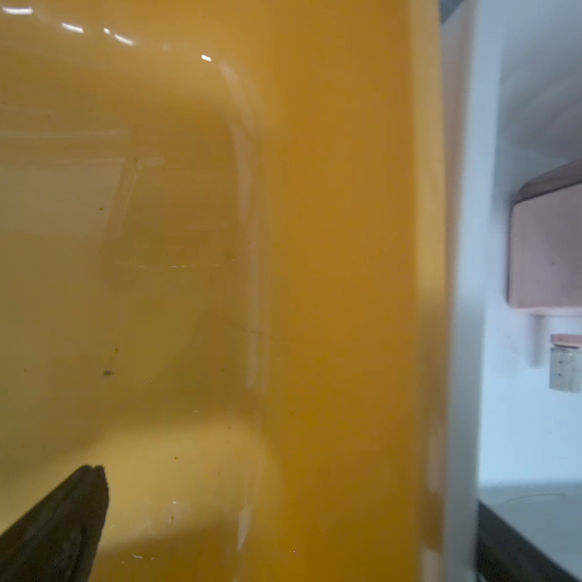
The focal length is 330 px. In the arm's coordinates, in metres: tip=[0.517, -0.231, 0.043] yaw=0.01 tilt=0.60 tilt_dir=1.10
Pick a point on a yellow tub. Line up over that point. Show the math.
Yellow tub: at (120, 204)
Going straight down, the gripper lands at: (232, 442)
Offset right in the picture ≈ -0.040 m
Offset up in the picture ≈ 0.080 m
Picture right, in the arm's axes = (cos(yaw), sin(yaw)) = (cos(0.01), sin(0.01)) = (1.000, 0.010)
Picture up, in the arm's axes = (-sin(yaw), cos(yaw)) = (-0.010, 1.000)
Move = offset right × picture right + offset up × picture up = -0.040 × (1.000, 0.010) + 0.080 × (-0.010, 1.000) = (-0.041, 0.080) m
New position = tip + move = (0.517, -0.231) + (-0.041, 0.080) = (0.476, -0.151) m
Distance to move = √((-0.041)² + 0.080²) = 0.090 m
Lined up before moving (within 0.02 m)? 0.090 ≥ 0.02, so no
